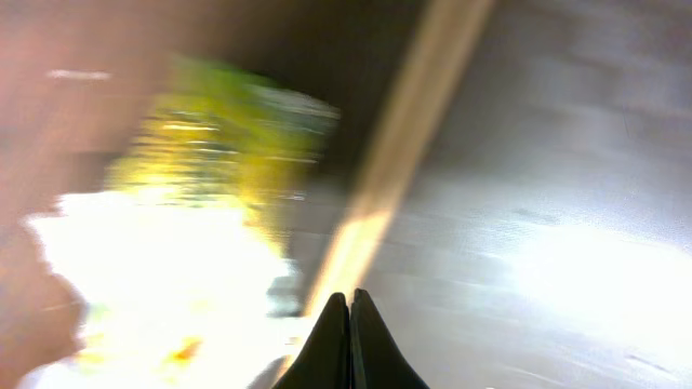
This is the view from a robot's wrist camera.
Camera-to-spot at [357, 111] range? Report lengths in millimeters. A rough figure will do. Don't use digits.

One hundred twenty-three millimetres.

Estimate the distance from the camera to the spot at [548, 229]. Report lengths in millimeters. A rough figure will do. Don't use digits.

One hundred fourteen millimetres.

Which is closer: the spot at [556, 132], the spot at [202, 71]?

The spot at [556, 132].

